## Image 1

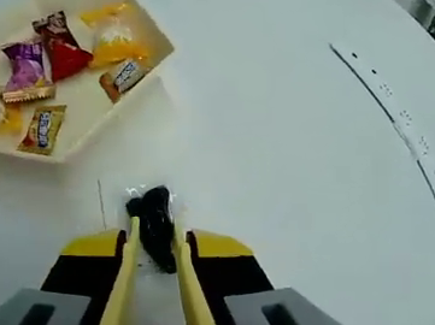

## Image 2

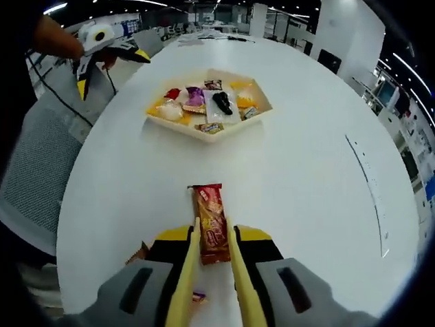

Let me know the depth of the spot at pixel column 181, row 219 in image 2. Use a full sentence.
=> Looking through the camera, the spot at pixel column 181, row 219 in image 2 is about 14.4cm away.
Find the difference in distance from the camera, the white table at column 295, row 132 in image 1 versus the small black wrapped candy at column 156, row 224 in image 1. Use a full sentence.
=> The distance from the camera to the white table at column 295, row 132 in image 1 exceeds that to the small black wrapped candy at column 156, row 224 in image 1 by 6.5cm.
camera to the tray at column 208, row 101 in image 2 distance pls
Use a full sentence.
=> The camera is separated from the tray at column 208, row 101 in image 2 by 22.7cm.
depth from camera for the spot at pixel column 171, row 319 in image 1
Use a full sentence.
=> The scene depth at the spot at pixel column 171, row 319 in image 1 is 12.5cm.
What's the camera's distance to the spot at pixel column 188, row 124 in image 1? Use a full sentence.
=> The scene depth at the spot at pixel column 188, row 124 in image 1 is 18.4cm.
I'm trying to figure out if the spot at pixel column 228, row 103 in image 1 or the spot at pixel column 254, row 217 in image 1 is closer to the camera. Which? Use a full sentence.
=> Between the spot at pixel column 228, row 103 in image 1 and the spot at pixel column 254, row 217 in image 1, the one that comes first in depth is the spot at pixel column 254, row 217 in image 1.
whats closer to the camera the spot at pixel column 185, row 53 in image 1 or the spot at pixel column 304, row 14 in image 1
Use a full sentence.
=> When the spot at pixel column 185, row 53 in image 1 and the spot at pixel column 304, row 14 in image 1 are compared by distance to the camera, the closer is the spot at pixel column 185, row 53 in image 1.
